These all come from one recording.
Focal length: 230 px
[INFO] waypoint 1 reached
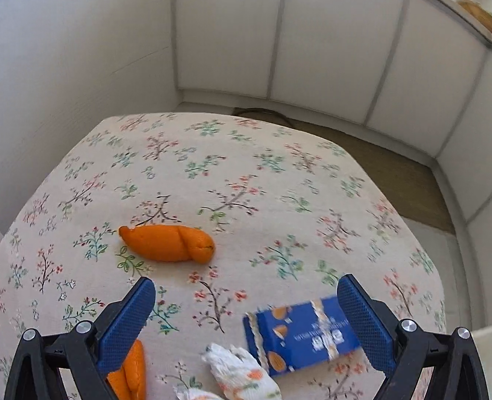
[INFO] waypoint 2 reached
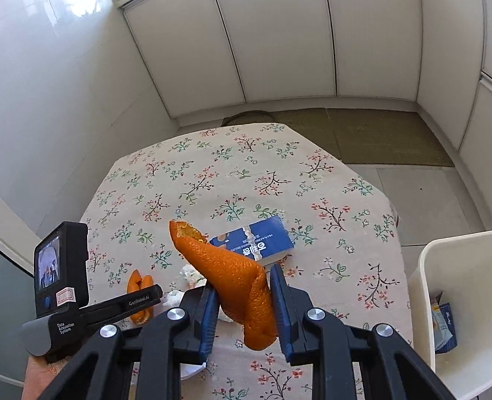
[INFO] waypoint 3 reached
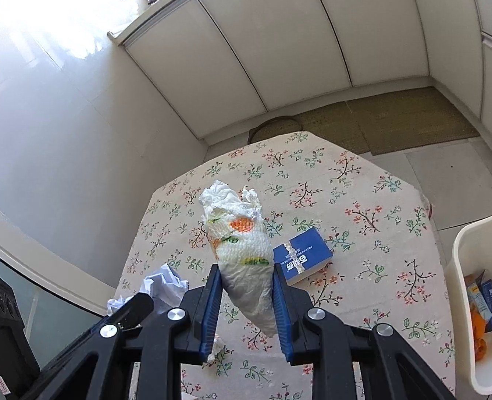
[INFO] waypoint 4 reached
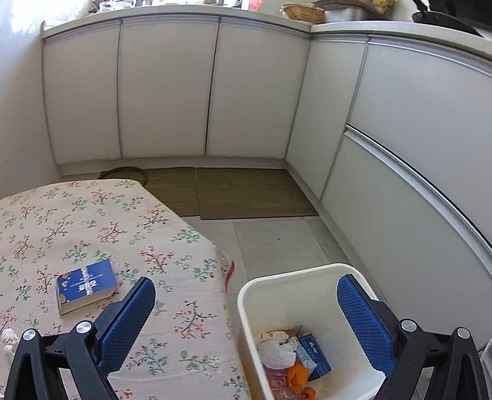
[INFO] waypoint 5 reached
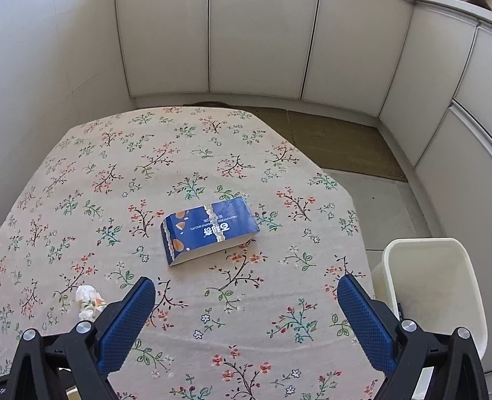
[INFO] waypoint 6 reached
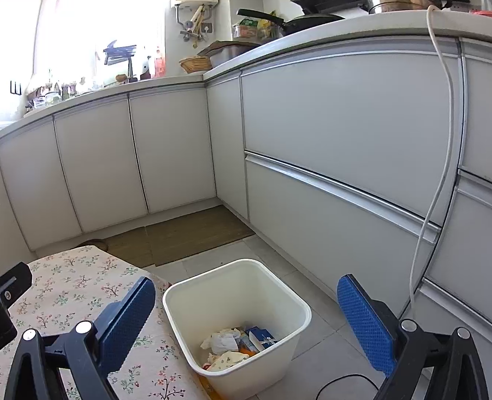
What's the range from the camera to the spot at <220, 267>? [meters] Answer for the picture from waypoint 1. 0.204
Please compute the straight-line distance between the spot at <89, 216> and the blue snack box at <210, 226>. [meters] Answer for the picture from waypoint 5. 0.184
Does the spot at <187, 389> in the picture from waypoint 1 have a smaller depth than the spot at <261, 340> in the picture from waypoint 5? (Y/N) Y
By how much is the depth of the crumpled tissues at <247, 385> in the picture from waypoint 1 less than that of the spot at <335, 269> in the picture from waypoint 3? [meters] 0.147
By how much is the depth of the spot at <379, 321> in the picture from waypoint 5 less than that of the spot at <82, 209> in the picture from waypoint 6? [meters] 0.887
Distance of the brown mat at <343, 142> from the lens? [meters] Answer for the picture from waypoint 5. 0.871
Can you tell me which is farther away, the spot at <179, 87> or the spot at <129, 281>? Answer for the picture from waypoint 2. spot at <179, 87>
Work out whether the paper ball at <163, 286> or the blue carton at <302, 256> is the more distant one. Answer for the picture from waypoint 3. blue carton
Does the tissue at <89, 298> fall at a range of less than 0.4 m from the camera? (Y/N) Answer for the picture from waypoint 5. Y
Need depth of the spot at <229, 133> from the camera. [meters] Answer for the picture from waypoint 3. 1.132
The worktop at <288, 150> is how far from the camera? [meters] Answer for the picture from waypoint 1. 0.310
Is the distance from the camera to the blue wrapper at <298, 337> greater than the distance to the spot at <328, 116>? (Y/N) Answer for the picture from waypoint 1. N
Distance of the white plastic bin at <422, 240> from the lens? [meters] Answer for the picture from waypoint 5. 0.260
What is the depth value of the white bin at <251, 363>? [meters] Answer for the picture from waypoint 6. 0.270
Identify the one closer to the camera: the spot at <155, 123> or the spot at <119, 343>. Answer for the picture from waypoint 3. spot at <119, 343>
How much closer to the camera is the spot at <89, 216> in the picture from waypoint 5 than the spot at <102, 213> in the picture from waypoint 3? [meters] 0.339
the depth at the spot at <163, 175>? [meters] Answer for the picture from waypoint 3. 0.885
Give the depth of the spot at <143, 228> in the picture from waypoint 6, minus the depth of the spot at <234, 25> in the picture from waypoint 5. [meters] 0.484
